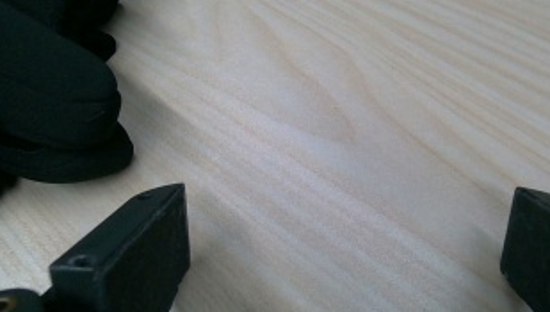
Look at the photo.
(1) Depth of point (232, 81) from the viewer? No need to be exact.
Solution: 14 cm
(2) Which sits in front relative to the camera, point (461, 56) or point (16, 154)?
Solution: point (16, 154)
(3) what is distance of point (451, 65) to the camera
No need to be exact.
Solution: 13 cm
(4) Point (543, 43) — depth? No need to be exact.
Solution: 14 cm
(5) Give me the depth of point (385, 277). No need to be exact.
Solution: 10 cm
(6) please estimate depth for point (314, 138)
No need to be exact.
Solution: 12 cm
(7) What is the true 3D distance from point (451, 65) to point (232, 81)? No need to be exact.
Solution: 8 cm
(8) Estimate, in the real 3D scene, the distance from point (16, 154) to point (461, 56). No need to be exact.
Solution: 14 cm
